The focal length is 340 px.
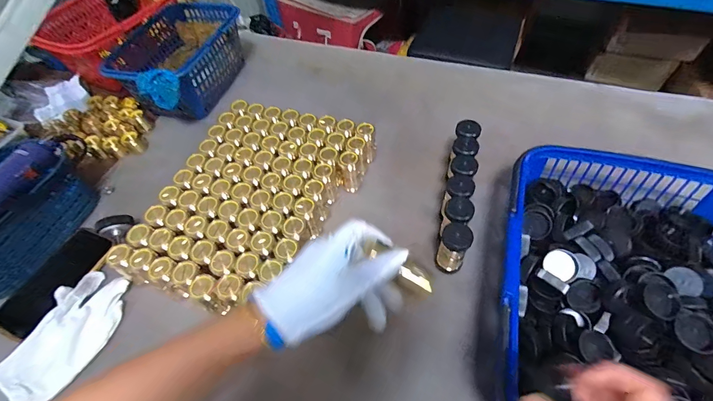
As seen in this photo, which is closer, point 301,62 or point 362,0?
point 301,62

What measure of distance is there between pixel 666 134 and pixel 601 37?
107.2cm

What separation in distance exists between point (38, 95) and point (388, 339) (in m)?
0.824

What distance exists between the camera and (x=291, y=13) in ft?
4.701

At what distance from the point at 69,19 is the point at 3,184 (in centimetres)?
47.0

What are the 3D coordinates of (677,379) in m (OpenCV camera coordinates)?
(0.295, 0.164, 0.316)

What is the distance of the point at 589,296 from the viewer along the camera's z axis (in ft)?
1.190

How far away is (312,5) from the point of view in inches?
56.49

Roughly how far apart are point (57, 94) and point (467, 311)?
2.645ft

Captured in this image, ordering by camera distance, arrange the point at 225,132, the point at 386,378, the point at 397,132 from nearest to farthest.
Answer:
the point at 386,378, the point at 225,132, the point at 397,132

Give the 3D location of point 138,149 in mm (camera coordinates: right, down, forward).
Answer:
(-381, -90, 601)

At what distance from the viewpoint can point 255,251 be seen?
0.424 metres

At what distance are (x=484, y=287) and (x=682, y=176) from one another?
0.872ft

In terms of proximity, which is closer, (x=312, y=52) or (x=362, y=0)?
(x=312, y=52)

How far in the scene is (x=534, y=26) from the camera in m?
1.460

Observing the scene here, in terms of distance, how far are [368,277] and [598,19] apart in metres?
1.630

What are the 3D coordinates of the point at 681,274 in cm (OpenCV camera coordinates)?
(34.0, 7.7, 36.0)

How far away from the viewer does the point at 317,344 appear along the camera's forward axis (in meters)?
0.389

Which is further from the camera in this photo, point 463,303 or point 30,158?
point 30,158

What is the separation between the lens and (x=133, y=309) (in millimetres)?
443

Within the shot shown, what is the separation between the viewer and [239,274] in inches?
15.90

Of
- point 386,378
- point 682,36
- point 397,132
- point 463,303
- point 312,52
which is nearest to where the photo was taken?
point 386,378

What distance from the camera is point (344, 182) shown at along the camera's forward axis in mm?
532
